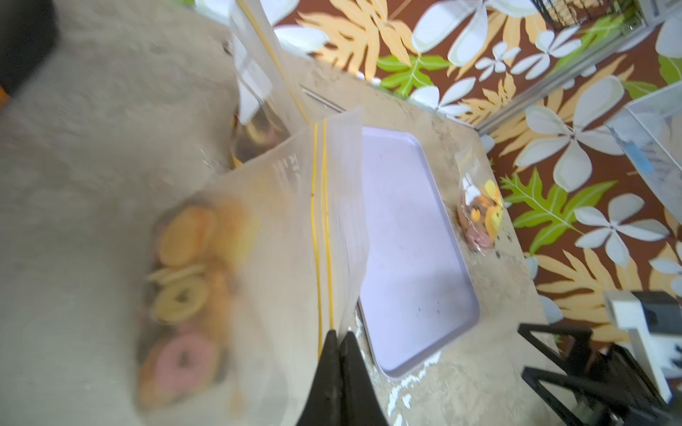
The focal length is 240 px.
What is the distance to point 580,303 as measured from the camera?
0.60 meters

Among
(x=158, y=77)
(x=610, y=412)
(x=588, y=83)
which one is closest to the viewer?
(x=610, y=412)

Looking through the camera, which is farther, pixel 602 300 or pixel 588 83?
pixel 588 83

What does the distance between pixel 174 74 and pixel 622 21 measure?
36.12 inches

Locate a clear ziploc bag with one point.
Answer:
[280, 228]

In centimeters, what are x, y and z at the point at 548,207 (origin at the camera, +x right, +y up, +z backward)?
(58.6, 0.7, -66.6)

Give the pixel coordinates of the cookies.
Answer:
(184,265)

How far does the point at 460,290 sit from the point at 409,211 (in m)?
0.17

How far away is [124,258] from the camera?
22.5cm

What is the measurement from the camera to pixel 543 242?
26.51 inches

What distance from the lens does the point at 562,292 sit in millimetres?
630

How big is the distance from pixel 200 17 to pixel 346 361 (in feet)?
1.58

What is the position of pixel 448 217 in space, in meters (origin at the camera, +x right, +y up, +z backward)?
(0.229, -0.014, -0.500)

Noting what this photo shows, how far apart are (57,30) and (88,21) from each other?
37mm

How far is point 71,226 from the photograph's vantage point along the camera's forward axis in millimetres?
213

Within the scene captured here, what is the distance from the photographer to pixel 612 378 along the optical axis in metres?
0.26

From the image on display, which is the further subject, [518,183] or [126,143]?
[518,183]

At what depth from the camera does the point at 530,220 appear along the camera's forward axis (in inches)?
27.59

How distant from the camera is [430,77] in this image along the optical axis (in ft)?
1.98
